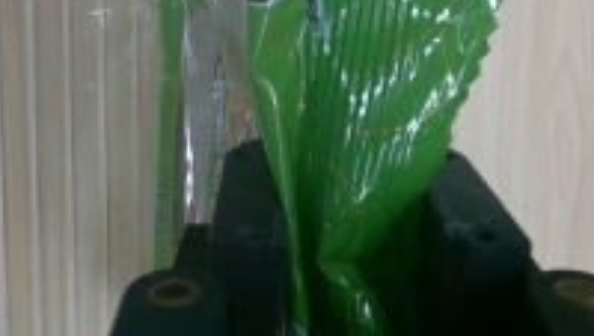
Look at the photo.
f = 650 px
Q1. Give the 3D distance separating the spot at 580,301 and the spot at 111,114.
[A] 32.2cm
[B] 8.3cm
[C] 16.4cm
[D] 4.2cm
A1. [C]

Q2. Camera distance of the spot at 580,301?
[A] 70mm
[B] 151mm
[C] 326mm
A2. [A]

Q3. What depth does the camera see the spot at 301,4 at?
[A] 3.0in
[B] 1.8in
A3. [A]

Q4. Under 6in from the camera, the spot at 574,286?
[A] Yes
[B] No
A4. [A]

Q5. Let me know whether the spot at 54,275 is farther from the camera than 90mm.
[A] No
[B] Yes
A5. [B]

